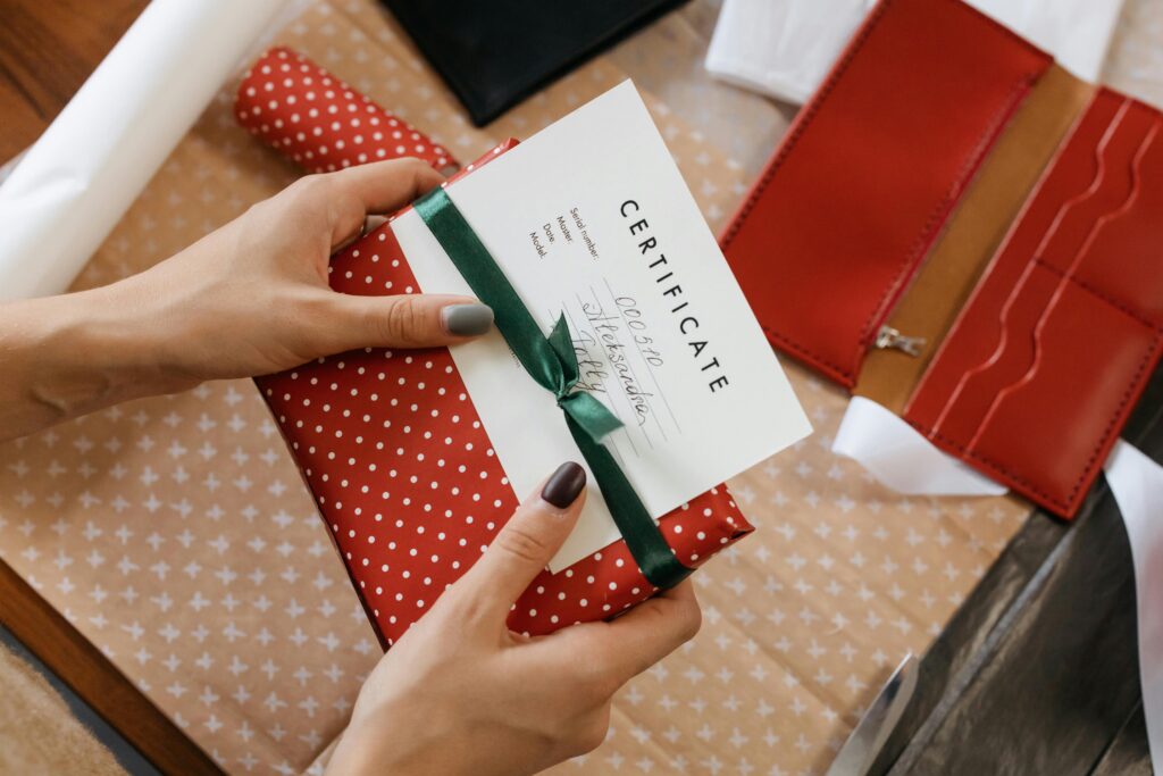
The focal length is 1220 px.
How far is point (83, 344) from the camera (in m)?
0.47
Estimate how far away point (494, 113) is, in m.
0.61
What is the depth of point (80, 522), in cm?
56.1
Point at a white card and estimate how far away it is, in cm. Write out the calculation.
Pixel: (619, 316)
Endpoints: (532, 138), (695, 493)
Span in the image = sqrt((695 - 532)^2 + (493 - 138)^2) = 391 px
Real span ≈ 13.5 cm
Distance from the camera = focal length * real span / span in the image = 1220 * 13.5 / 391 = 42.1 cm
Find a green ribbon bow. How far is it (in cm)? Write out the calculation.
Pixel: (553, 380)
Endpoints: (432, 191), (676, 582)
Span in the image = sqrt((676 - 432)^2 + (582 - 191)^2) = 461 px
Real span ≈ 16.0 cm
Distance from the camera = focal length * real span / span in the image = 1220 * 16.0 / 461 = 42.3 cm
